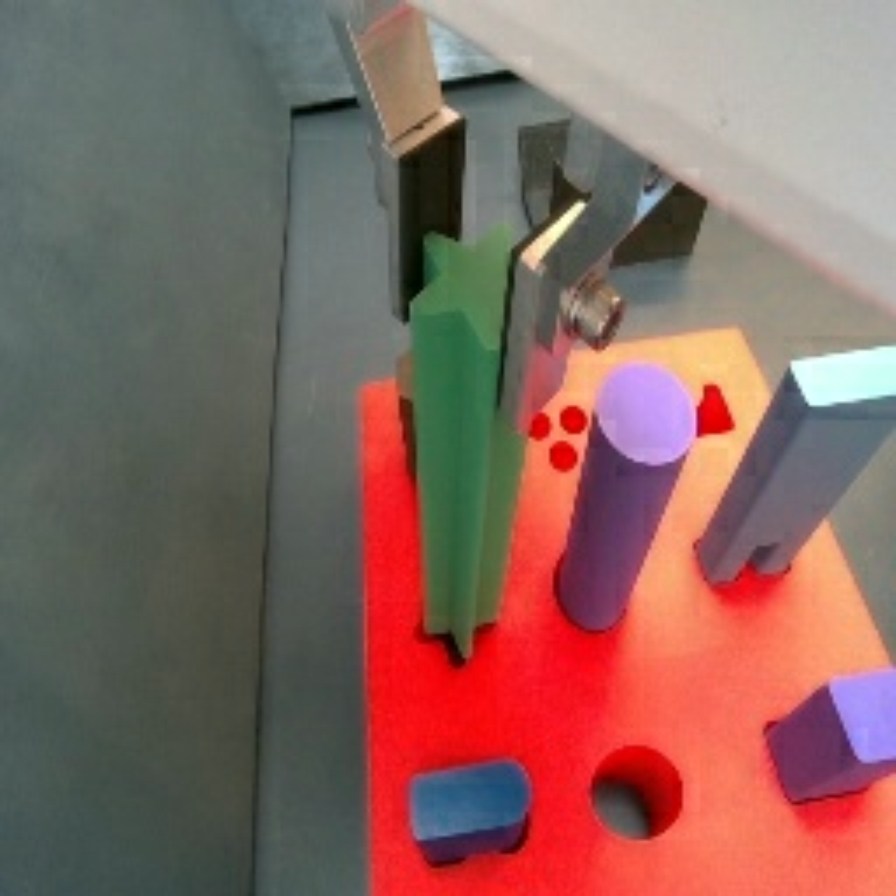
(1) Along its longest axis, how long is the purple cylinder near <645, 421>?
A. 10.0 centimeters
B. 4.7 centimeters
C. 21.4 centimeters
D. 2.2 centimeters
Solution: A.
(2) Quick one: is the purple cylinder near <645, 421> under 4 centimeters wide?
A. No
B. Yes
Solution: B.
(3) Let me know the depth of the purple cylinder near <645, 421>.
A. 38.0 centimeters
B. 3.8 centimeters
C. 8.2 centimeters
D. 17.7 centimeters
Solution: D.
